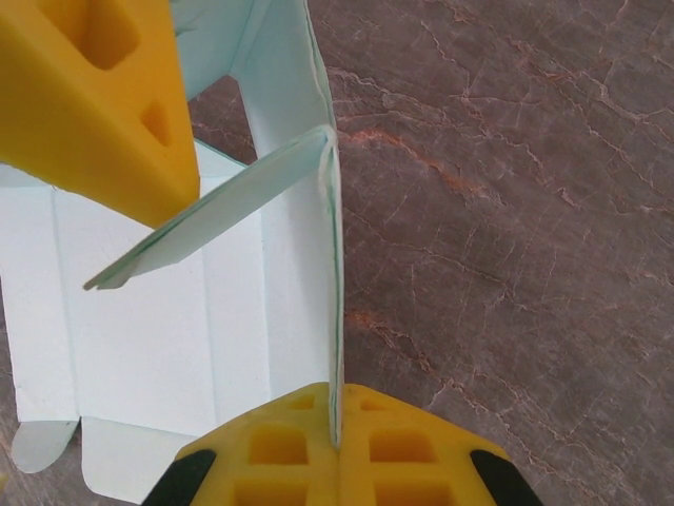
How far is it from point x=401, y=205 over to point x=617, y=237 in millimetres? Roughly 125 mm.
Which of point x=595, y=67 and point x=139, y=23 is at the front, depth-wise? I'd say point x=139, y=23.
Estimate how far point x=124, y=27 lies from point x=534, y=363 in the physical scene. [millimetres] 244 mm
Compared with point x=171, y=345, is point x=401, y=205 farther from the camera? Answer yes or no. Yes.
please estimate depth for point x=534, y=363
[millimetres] It's about 233 mm away.
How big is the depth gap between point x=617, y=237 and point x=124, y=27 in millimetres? Point x=617, y=237 sits 175 mm further back.
